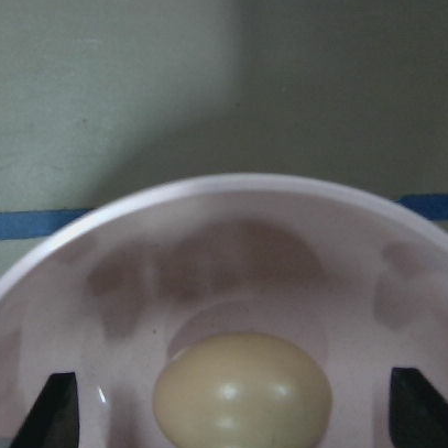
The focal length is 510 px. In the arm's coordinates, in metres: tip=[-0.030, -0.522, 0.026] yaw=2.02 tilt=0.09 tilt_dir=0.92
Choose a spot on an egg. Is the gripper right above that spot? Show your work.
Egg: pixel (242, 397)
Spot straight below the gripper: (229, 384)
Error right in the picture ≈ 0.003 m
Error up in the picture ≈ 0.000 m
Picture right, in the arm's axes = (cos(yaw), sin(yaw)) = (cos(2.02), sin(2.02)) = (-0.434, 0.901)
Picture up, in the arm's axes = (-sin(yaw), cos(yaw)) = (-0.901, -0.434)
Move = error right · picture right + error up · picture up = 0.003 · (-0.434, 0.901) + 0.000 · (-0.901, -0.434) = (-0.001, 0.003) m
New position = tip + move = (-0.030, -0.522) + (-0.001, 0.003) = (-0.031, -0.519) m
Length of the move = √((-0.001)² + 0.003²) = 0.003 m
Lined up (within 0.02 m)? 0.003 < 0.02, so yes
